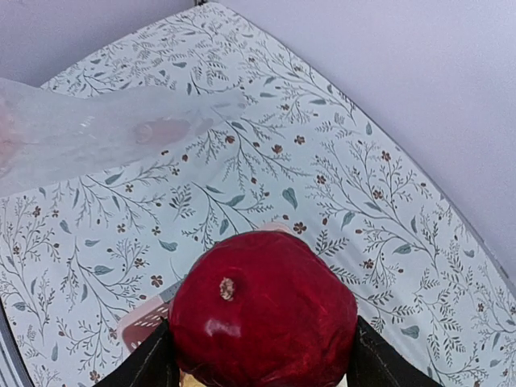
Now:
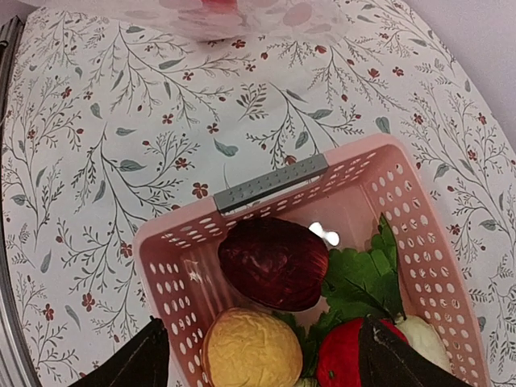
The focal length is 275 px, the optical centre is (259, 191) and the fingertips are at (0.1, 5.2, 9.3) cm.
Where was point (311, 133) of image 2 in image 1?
[230, 219]
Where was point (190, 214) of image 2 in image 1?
[148, 309]
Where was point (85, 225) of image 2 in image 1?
[79, 319]
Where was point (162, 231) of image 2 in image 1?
[134, 321]
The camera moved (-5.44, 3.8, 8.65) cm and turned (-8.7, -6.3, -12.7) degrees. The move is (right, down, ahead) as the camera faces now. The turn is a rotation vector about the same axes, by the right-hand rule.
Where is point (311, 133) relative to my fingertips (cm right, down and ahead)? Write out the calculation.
In image 1: (230, 219)
Lens distortion: small
Without the rotation = (230, 219) rotated by (8.7, 6.3, 12.7) degrees = (259, 174)
Parallax in x = 259 - 311 = -52 px
Pixels from centre = 259 - 259 = 0 px
Depth = (focal length × move right - pixels from centre × move ahead) / parallax = (275 × (-5.44) - 0 × 8.65) / (-52) = (-1496 - 0) / (-52) = -1496 / (-52) = 28.8 cm
Right of the camera ≈ 5.6 cm
Down from the camera ≈ -6.3 cm
From the fingertips = (right, down, depth) - fingertips = (5.6, -6.3, 28.8) - (0.1, 5.2, 9.3) = (5.5, -11.5, 19.5) cm
Is that point where the fingertips would close? no
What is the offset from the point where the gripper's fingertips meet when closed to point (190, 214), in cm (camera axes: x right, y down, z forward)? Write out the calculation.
In image 1: (148, 309)
Lens distortion: too large to triangulate
Depth by eye ≈ 17.2 cm
Right of the camera = (x - centre x) × depth / focal length = (190 - 259) × 17.2 / 275 = -4.3 cm
Down from the camera = (y - centre y) × depth / focal length = (214 - 191) × 17.2 / 275 = 1.4 cm
From the fingertips = (right, down, depth) - fingertips = (-4.3, 1.4, 17.2) - (0.1, 5.2, 9.3) = (-4.4, -3.8, 7.9) cm
Is that point where the fingertips would close? no
